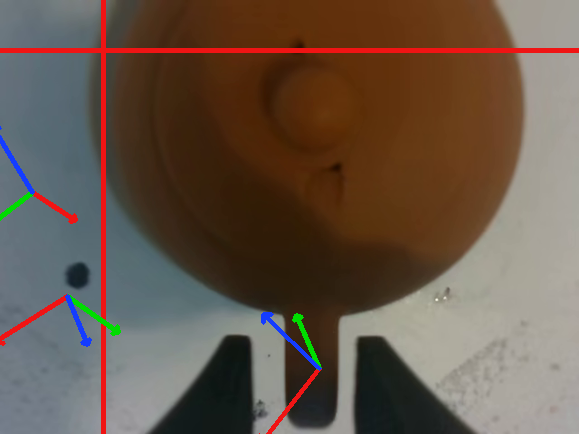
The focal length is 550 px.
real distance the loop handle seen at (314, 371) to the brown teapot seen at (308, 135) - 4.6 centimeters
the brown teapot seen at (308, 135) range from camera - 8.8 centimeters
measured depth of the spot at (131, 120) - 9.7 centimeters
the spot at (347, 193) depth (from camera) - 9.4 centimeters
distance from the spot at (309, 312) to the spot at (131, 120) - 4.8 centimeters
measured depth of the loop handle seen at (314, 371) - 10.6 centimeters
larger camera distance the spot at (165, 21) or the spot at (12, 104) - the spot at (12, 104)
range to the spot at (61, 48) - 15.5 centimeters
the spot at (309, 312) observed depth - 10.6 centimeters
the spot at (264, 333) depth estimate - 17.0 centimeters
